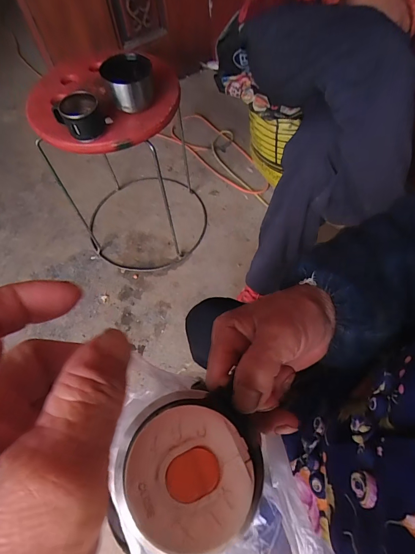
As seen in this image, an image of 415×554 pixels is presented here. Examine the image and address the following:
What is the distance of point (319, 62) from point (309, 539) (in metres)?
0.580

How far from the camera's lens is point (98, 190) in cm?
119.4

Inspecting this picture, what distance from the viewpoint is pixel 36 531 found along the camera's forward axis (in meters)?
0.071

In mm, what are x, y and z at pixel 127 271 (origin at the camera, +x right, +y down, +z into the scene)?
(-238, -17, 991)

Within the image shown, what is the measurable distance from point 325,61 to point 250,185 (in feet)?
2.096

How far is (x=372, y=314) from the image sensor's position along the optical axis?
0.720ft

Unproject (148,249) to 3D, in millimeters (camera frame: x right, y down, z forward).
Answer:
(-183, -87, 1039)

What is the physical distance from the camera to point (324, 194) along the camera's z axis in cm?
64.2

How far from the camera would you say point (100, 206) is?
1126 mm

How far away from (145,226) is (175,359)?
464 mm

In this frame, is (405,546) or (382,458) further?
(382,458)

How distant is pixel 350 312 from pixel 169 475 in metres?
0.150

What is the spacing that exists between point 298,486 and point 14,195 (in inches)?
49.45

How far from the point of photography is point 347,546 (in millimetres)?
188

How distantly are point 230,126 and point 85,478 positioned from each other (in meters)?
1.479

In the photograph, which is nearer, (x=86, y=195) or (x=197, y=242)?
(x=197, y=242)

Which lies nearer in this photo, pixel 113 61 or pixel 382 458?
pixel 382 458

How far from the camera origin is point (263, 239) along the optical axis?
2.648 ft

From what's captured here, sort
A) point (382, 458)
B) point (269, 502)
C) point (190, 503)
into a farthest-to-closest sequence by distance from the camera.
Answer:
point (269, 502), point (382, 458), point (190, 503)

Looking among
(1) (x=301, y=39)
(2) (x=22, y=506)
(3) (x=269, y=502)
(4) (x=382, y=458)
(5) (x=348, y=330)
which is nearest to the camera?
(2) (x=22, y=506)

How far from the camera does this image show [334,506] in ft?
0.686

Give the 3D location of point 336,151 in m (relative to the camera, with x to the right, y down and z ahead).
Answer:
(0.235, -0.229, 0.604)

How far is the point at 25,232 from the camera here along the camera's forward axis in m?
1.106
